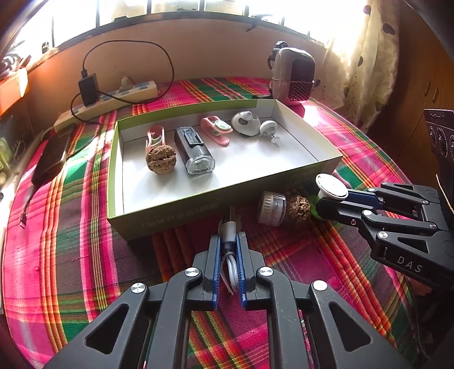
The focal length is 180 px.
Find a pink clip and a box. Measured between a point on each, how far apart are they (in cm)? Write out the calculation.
Pink clip: at (213, 127), depth ≈ 20.0 cm
Box: at (133, 183), depth ≈ 15.8 cm
Offset across the image ≈ 10.4 cm
Depth offset = 20.0 − 15.8 = 4.2 cm
Total distance = √(offset across the image² + depth offset²) = √(10.4² + 4.2²) = 11.2 cm
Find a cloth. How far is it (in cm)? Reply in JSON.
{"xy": [355, 78], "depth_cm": 47.3}
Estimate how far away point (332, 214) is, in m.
0.124
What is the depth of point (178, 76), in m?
0.398
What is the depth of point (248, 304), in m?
0.065
